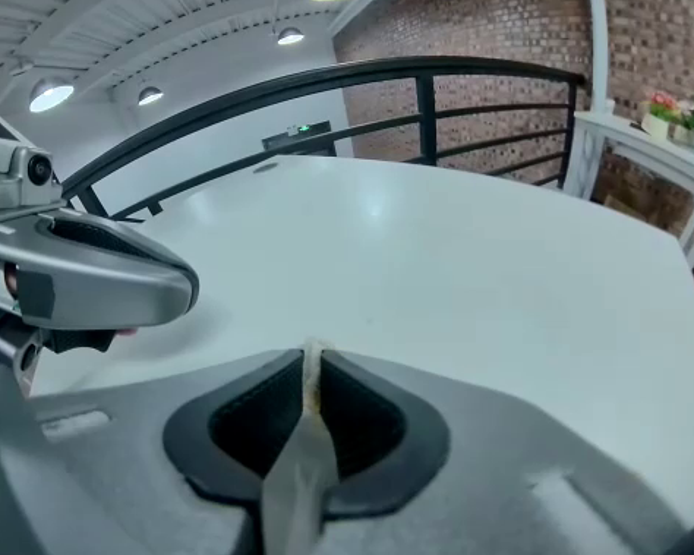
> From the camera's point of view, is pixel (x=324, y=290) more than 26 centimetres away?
no
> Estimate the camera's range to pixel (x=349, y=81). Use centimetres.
57.7 centimetres
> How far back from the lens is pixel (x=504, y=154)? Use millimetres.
1930 millimetres
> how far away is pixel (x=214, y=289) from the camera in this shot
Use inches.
7.4 inches
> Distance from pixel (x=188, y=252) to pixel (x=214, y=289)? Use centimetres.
10.9 centimetres
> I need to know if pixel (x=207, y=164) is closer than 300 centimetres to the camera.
no
